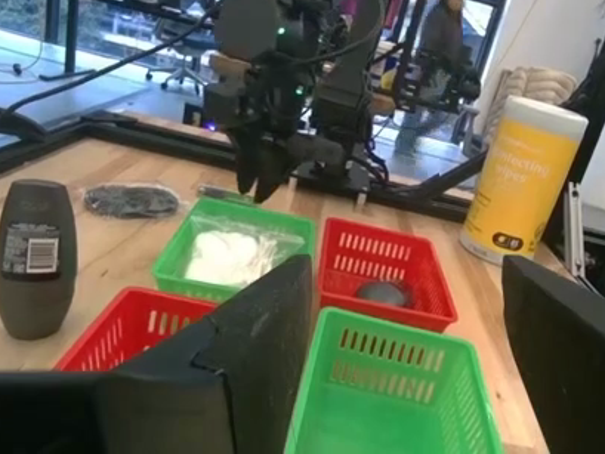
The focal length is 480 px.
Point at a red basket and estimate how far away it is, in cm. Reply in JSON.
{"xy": [147, 314], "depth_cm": 30.7}
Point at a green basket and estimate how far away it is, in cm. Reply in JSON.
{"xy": [392, 400], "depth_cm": 35.0}
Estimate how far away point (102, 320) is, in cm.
27.5
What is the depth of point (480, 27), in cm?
385.8
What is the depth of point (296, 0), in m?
0.459
